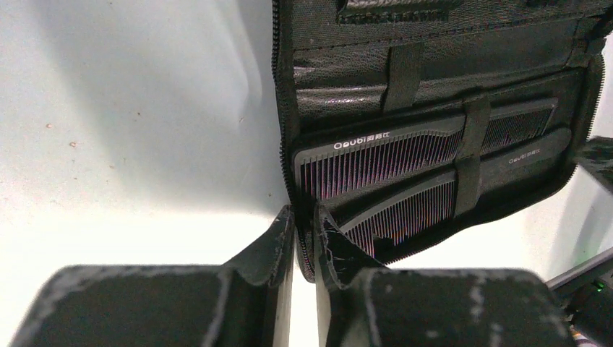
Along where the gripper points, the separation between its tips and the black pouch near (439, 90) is 47 mm.
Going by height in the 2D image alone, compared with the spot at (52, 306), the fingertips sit higher.
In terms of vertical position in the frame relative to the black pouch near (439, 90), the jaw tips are further down.
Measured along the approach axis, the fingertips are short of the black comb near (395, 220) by 7 mm.
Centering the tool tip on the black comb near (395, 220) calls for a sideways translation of 48 mm to the right.
